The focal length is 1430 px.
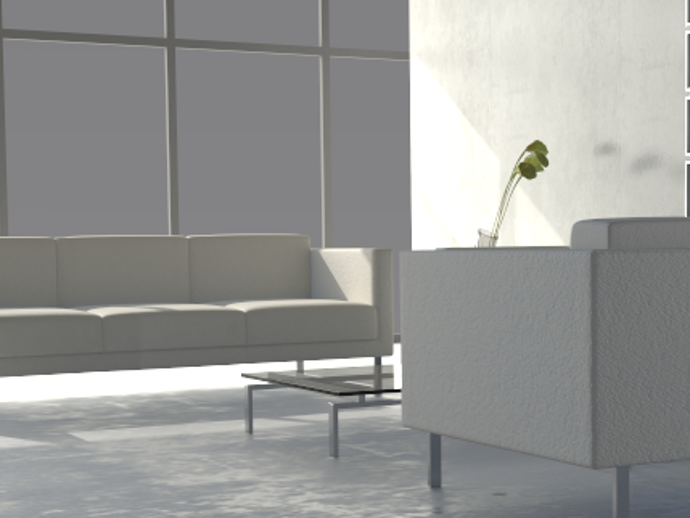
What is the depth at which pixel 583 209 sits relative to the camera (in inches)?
245

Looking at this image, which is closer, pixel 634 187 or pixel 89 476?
pixel 89 476

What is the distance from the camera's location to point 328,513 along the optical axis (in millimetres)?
3216

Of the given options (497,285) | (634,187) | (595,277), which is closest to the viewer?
(595,277)

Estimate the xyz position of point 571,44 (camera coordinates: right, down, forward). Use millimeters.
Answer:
(992, -936, 6284)

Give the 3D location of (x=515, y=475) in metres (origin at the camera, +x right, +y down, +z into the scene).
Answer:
(0.45, 0.57, 3.71)

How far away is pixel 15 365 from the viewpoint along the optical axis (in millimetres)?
5113

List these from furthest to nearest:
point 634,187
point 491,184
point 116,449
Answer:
1. point 491,184
2. point 634,187
3. point 116,449

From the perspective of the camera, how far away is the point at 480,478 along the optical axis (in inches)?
144

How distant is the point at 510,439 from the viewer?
3.09 meters

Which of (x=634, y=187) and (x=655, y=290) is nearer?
(x=655, y=290)

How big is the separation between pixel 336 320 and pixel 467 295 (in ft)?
8.06

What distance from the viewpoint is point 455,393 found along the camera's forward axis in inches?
129

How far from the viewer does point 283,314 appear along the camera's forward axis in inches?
219

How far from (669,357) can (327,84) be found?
19.0 ft

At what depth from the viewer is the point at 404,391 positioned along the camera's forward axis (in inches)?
138

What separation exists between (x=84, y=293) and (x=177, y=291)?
401 mm

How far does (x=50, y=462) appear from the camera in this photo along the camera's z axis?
13.3ft

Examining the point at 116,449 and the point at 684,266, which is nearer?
the point at 684,266

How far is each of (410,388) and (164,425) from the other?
1.61 metres

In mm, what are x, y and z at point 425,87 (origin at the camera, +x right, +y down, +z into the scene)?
(417, -883, 7432)

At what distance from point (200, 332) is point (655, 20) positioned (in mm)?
2209

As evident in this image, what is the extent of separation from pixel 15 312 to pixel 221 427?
0.92 m
